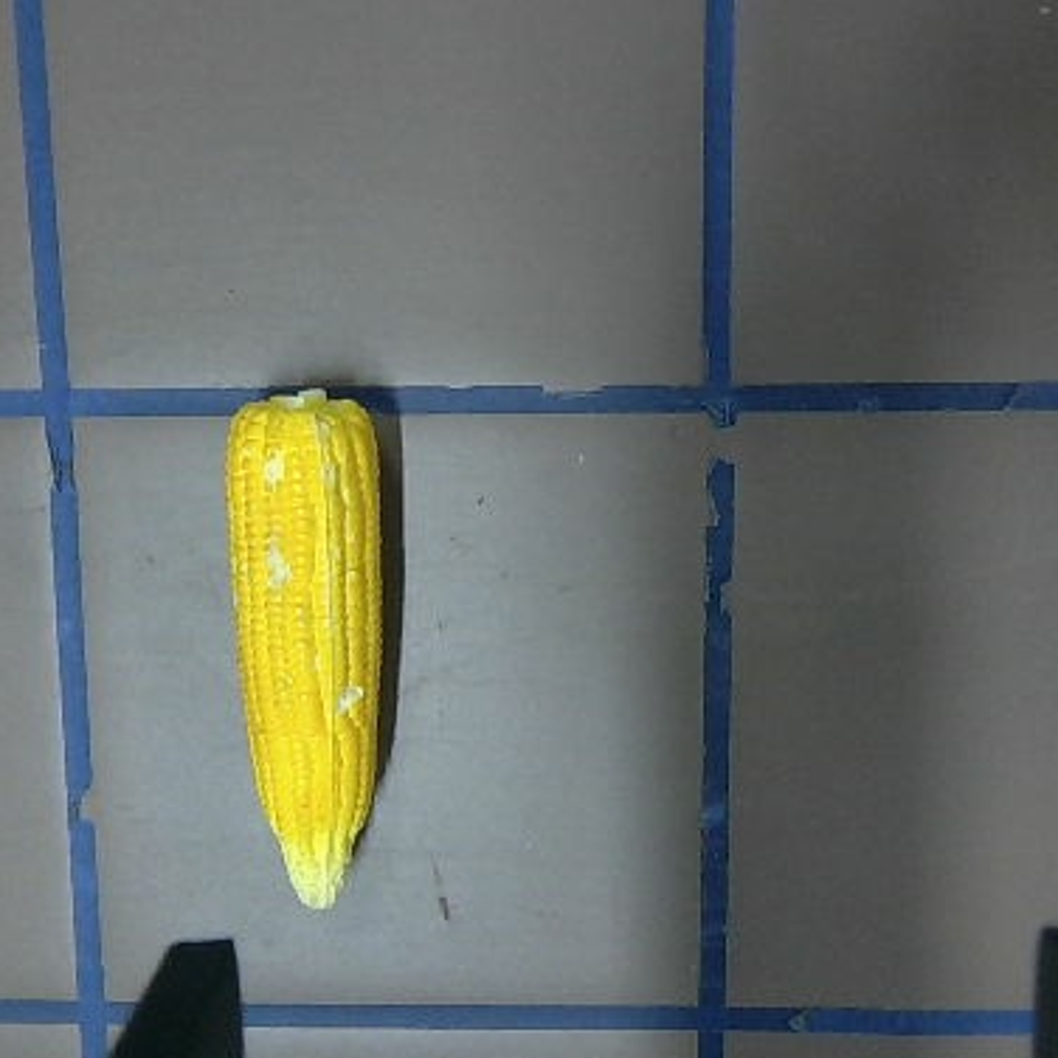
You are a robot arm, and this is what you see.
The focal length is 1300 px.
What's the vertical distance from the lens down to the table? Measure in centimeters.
46.6 centimeters
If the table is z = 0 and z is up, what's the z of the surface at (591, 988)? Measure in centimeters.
0.0 centimeters
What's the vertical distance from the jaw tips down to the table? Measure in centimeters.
31.6 centimeters
